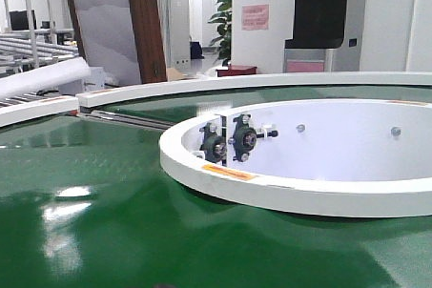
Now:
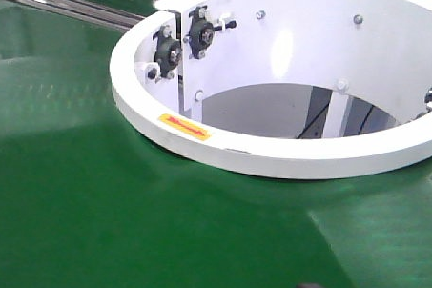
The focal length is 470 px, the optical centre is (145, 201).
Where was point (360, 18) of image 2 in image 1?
[397, 130]
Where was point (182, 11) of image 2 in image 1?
[227, 116]
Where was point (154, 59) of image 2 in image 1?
[201, 149]
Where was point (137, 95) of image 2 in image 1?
[183, 155]
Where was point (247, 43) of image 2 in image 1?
[288, 153]
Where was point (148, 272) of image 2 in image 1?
[187, 276]
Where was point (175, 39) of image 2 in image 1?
[220, 136]
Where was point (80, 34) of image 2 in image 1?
[134, 134]
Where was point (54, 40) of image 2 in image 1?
[111, 137]
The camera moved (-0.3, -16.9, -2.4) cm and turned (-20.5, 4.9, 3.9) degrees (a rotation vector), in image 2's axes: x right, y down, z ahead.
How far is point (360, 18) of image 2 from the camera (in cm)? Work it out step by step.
In image 1: (397, 130)
Lens distortion: small
With the camera's turn undone = (397, 130) rotated by (20.5, -4.9, -3.9) degrees = (365, -71)
Parallax in y = -71 − 18 = -89 px
Pixels from centre = -71 − 201 = -272 px
Depth = (focal length × move down − pixels from centre × move ahead) ÷ parallax = (470 × (-16.9) − (-272) × (-2.4)) ÷ (-89) = (-7943 − 652.8) ÷ (-89) = -8595.8 ÷ (-89) = 96.6 cm
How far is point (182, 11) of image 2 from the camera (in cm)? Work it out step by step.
In image 1: (227, 116)
Lens distortion: small
With the camera's turn undone = (227, 116) rotated by (20.5, -4.9, -3.9) degrees = (182, -81)
Parallax in y = -81 − 11 = -92 px
Pixels from centre = -81 − 201 = -282 px
Depth = (focal length × move down − pixels from centre × move ahead) ÷ parallax = (470 × (-16.9) − (-282) × (-2.4)) ÷ (-92) = (-7943 − 676.8) ÷ (-92) = -8619.8 ÷ (-92) = 93.7 cm
